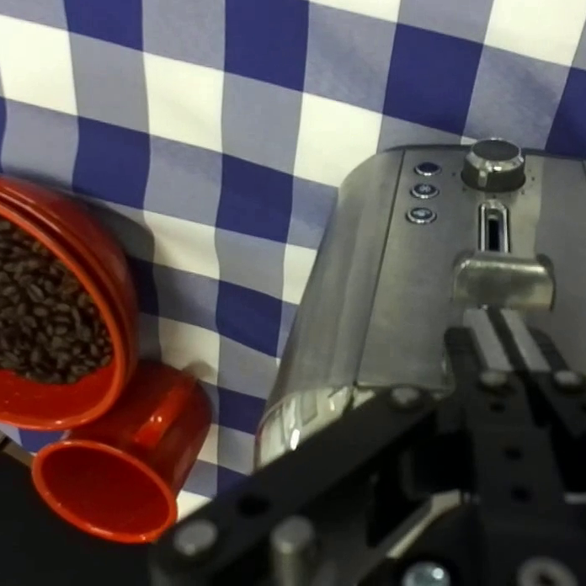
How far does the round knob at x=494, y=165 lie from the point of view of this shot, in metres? ~0.249 m.
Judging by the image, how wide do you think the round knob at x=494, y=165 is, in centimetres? ~2.4 cm.
